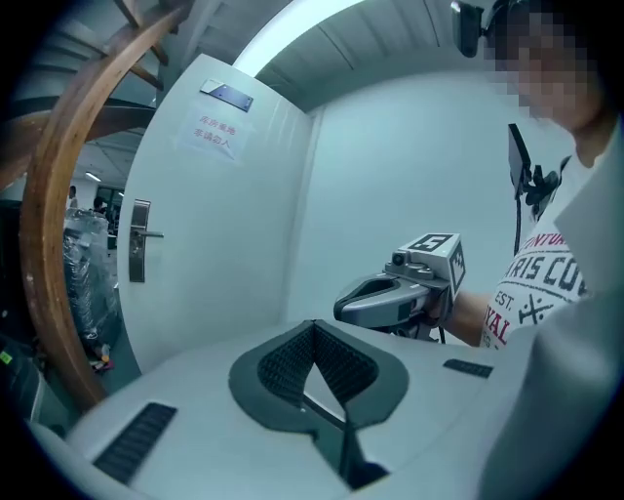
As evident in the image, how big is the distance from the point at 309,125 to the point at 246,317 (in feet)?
4.544

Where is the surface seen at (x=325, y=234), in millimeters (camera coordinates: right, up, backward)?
(71, 83, -806)

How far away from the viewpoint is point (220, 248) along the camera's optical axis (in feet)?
2.154

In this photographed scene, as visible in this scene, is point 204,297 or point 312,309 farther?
point 312,309

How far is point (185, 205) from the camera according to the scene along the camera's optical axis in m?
0.516

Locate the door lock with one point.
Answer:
[139, 249]

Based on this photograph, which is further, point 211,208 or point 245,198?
point 245,198

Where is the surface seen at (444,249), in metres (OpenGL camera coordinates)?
(0.156, 0.000, -0.140)

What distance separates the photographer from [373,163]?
25.63 inches

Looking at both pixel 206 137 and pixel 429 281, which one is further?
pixel 206 137

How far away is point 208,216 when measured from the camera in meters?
0.594

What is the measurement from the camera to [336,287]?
740mm

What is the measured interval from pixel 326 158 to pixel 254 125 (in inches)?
18.26

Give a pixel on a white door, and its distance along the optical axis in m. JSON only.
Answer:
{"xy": [225, 216], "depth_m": 0.652}

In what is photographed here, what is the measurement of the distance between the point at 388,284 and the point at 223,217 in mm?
737

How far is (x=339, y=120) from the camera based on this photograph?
0.784m

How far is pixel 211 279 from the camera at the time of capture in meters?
0.636

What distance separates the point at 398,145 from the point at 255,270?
1.003 m

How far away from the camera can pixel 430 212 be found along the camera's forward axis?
497 millimetres
